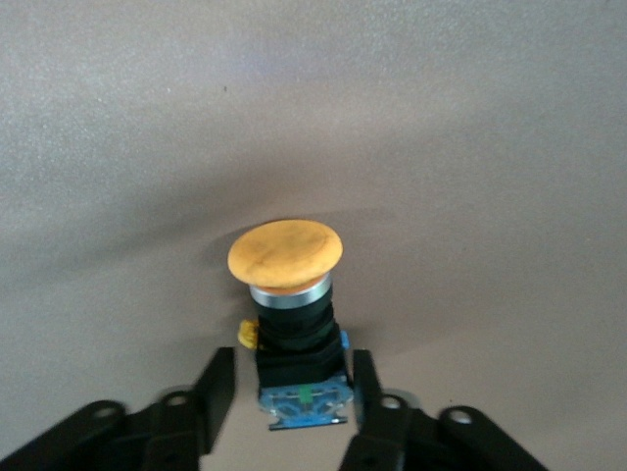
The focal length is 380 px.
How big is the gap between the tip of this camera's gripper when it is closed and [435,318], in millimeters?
68

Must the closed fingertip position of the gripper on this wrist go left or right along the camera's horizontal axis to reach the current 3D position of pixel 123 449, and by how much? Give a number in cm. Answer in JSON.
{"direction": "left", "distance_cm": 4.2}

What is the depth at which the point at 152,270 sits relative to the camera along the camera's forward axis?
148mm

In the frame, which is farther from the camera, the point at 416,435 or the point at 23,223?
the point at 23,223

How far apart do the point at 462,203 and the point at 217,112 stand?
96 mm

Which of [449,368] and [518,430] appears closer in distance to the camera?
[449,368]

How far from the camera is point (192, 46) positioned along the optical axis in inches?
4.65

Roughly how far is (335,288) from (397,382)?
0.061 meters

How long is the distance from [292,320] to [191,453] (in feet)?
0.172

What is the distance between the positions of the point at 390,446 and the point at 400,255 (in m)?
0.079

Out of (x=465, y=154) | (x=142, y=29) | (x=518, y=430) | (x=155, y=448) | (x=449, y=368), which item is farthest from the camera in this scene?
(x=518, y=430)

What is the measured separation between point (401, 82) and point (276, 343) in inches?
3.91

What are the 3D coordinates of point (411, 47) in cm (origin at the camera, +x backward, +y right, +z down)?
(-12.2, 3.1, -6.2)

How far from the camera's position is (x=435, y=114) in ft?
0.430

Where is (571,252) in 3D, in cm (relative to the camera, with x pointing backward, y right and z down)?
(-15.7, 10.6, 0.5)

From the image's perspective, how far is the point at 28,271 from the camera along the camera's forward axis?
14.5cm

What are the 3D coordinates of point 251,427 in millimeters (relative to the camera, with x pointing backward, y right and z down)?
(-186, -32, 92)

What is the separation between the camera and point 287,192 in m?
0.139

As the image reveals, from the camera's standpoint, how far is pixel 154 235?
143 millimetres

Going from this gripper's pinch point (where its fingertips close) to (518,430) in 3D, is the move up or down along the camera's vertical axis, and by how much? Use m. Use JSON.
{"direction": "down", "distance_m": 0.038}

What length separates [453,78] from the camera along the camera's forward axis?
0.416 ft

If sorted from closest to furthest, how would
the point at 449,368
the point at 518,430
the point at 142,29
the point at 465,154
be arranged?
1. the point at 142,29
2. the point at 465,154
3. the point at 449,368
4. the point at 518,430

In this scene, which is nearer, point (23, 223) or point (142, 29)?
point (142, 29)

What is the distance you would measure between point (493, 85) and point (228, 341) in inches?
5.61

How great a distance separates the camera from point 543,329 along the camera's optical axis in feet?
0.566

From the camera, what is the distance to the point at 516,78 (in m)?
0.128

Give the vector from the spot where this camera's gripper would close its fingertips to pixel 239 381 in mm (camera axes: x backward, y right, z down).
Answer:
(-9, -25, 3)
